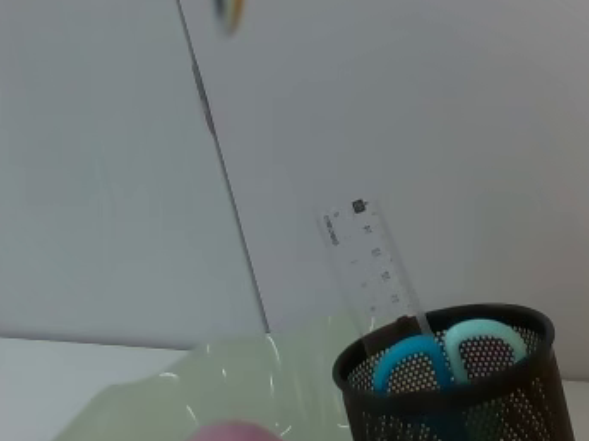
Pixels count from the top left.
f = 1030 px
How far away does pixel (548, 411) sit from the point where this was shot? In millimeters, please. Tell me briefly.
It's 368 millimeters away.
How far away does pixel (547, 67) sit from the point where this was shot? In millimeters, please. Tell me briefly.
It's 521 millimeters away.
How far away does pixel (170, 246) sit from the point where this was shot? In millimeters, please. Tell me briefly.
It's 785 millimeters away.
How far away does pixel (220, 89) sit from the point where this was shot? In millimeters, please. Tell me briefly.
It's 686 millimeters away.
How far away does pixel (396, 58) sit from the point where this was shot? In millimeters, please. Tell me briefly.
It's 581 millimeters away.
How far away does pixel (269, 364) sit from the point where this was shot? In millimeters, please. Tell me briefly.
It's 616 millimeters away.
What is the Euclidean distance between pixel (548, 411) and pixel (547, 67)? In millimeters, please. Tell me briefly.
About 214 millimeters apart.
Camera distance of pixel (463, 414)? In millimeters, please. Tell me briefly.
Around 354 millimeters.
